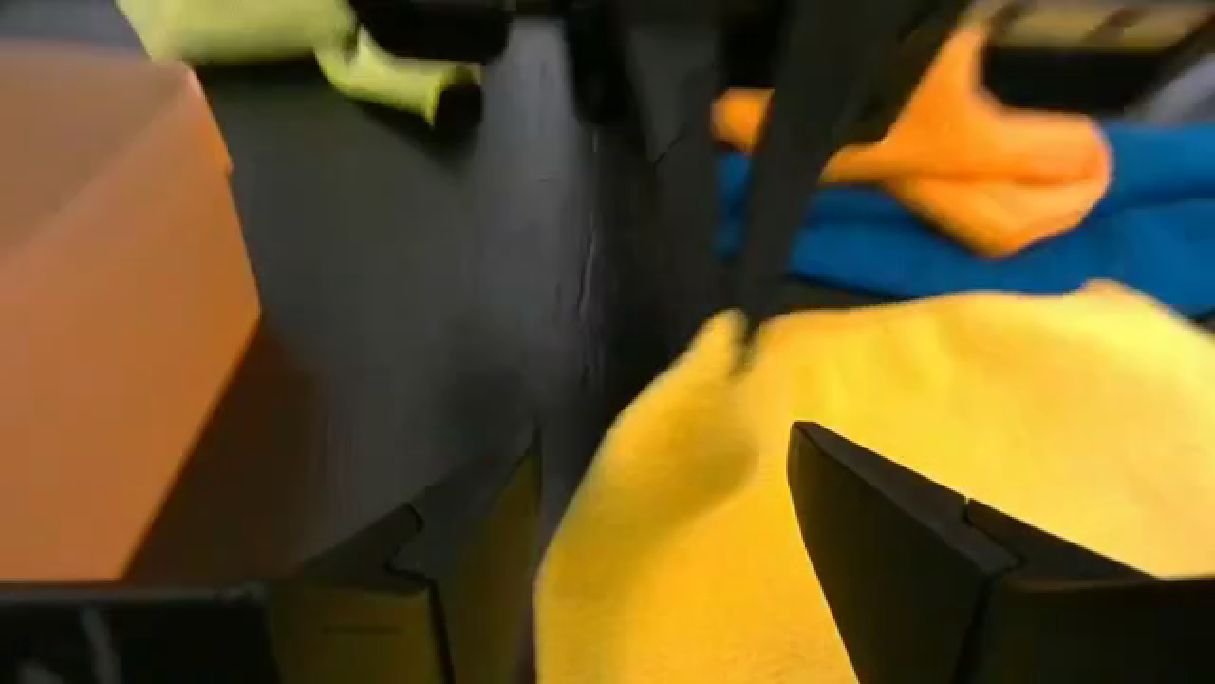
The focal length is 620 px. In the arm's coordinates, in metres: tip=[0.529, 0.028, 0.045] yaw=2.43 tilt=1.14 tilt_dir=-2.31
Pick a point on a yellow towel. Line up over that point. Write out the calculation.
Yellow towel: at (1035, 398)
Going straight down, the gripper lands at: (648, 552)
Offset right in the image ≈ 0.109 m
Offset up in the image ≈ 0.047 m
Image right, in the arm's axes = (cos(yaw), sin(yaw)) = (cos(2.43), sin(2.43)) = (-0.757, 0.653)
Image up, in the arm's axes = (-sin(yaw), cos(yaw)) = (-0.653, -0.757)
Move = offset right × image right + offset up × image up = 0.109 × (-0.757, 0.653) + 0.047 × (-0.653, -0.757) = (-0.113, 0.036) m
Target = tip + move = (0.529, 0.028) + (-0.113, 0.036) = (0.416, 0.064) m
Length of the move = √((-0.113)² + 0.036²) = 0.119 m
Lined up to begin with (within 0.02 m)? 0.119 ≥ 0.02, so no
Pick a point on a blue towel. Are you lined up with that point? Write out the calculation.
Blue towel: at (866, 247)
Going straight down, the gripper lands at: (648, 552)
Offset right in the image ≈ 0.081 m
Offset up in the image ≈ 0.113 m
Image right, in the arm's axes = (cos(yaw), sin(yaw)) = (cos(2.43), sin(2.43)) = (-0.757, 0.653)
Image up, in the arm's axes = (-sin(yaw), cos(yaw)) = (-0.653, -0.757)
Move = offset right × image right + offset up × image up = 0.081 × (-0.757, 0.653) + 0.113 × (-0.653, -0.757) = (-0.135, -0.033) m
Target = tip + move = (0.529, 0.028) + (-0.135, -0.033) = (0.394, -0.005) m
Length of the move = √((-0.135)² + (-0.033)²) = 0.139 m
Lined up (within 0.02 m)? 0.139 ≥ 0.02, so no
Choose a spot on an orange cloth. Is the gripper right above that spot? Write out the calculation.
Orange cloth: at (997, 170)
Going straight down, the gripper lands at: (648, 552)
Offset right in the image ≈ 0.127 m
Offset up in the image ≈ 0.133 m
Image right, in the arm's axes = (cos(yaw), sin(yaw)) = (cos(2.43), sin(2.43)) = (-0.757, 0.653)
Image up, in the arm's axes = (-sin(yaw), cos(yaw)) = (-0.653, -0.757)
Move = offset right × image right + offset up × image up = 0.127 × (-0.757, 0.653) + 0.133 × (-0.653, -0.757) = (-0.183, -0.018) m
Target = tip + move = (0.529, 0.028) + (-0.183, -0.018) = (0.346, 0.010) m
Length of the move = √((-0.183)² + (-0.018)²) = 0.184 m
Lined up (within 0.02 m)? 0.184 ≥ 0.02, so no
